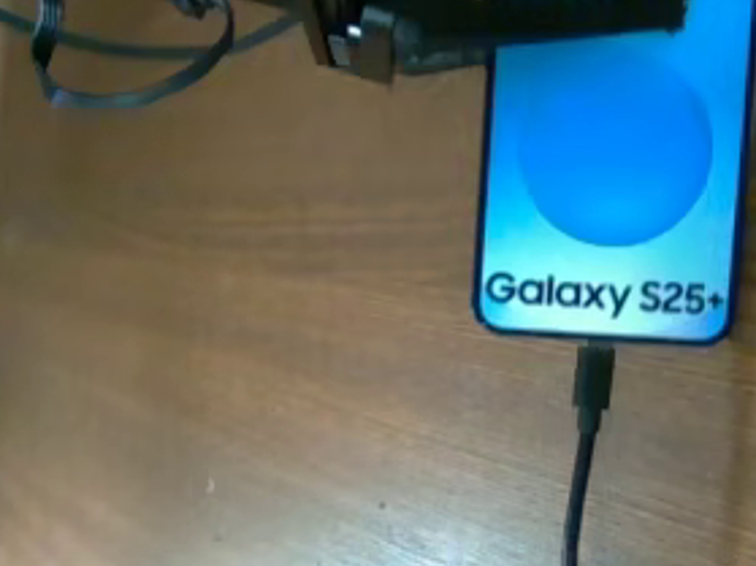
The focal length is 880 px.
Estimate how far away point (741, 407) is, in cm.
25.6
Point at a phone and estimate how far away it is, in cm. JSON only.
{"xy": [616, 109], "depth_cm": 25.9}
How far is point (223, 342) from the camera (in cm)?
48.6
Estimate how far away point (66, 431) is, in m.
0.651
